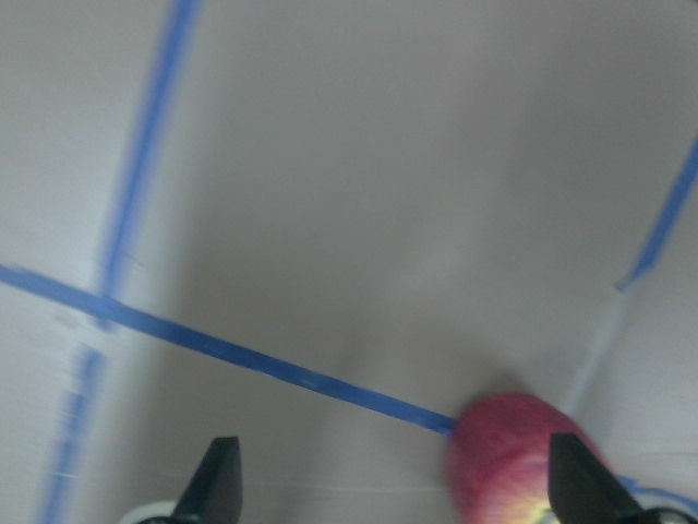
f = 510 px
Input: apple visible?
Output: yes
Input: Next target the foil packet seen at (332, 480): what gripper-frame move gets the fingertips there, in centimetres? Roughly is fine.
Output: not in this picture
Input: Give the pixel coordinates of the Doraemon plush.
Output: Doraemon plush not found
